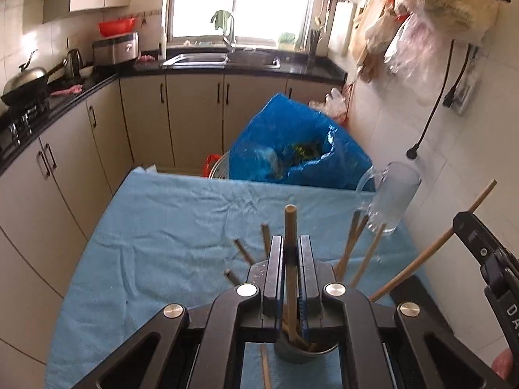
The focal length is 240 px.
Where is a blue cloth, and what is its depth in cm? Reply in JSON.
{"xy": [157, 240], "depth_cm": 39.8}
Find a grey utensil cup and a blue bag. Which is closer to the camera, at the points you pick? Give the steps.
Grey utensil cup: pixel (305, 353), depth: about 21.4 cm
Blue bag: pixel (293, 142), depth: about 83.8 cm
Comparison: 21.4 < 83.8
Closer: grey utensil cup
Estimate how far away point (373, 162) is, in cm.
95.7
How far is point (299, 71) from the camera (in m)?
1.334
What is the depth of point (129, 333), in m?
0.246
